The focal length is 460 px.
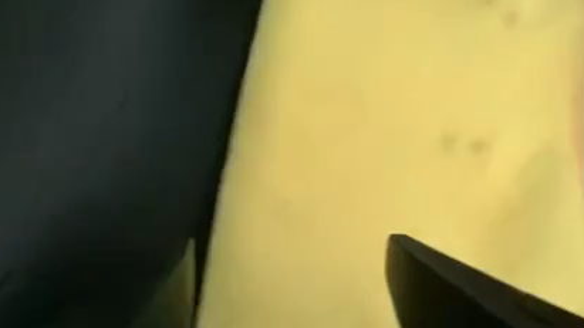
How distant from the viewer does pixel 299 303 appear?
0.166m

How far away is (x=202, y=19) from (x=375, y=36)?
0.074 meters

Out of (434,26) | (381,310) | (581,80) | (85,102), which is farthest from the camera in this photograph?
(581,80)

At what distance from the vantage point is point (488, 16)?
235 millimetres

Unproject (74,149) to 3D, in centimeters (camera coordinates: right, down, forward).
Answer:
(-7.1, -0.5, 14.4)

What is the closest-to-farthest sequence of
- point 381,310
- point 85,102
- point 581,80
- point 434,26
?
point 85,102, point 381,310, point 434,26, point 581,80

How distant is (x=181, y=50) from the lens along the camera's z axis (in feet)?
0.551

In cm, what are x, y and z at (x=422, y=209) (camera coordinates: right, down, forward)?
(5.4, 1.9, 19.7)

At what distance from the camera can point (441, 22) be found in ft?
0.720

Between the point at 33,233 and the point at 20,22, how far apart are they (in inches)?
2.75

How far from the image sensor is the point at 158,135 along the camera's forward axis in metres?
0.158

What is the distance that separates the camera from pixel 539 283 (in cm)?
21.9

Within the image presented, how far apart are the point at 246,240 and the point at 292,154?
37 millimetres

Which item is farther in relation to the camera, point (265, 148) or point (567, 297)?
point (567, 297)

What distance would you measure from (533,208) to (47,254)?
8.30 inches

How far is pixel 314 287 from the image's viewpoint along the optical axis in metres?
0.169

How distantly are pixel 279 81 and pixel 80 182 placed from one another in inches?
3.20

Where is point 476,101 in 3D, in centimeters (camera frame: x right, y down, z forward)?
(8.5, -2.9, 22.2)

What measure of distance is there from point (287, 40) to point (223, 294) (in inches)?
3.91

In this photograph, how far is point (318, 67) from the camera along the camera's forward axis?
0.186 metres

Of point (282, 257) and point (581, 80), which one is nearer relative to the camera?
point (282, 257)

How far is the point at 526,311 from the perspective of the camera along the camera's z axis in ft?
0.234
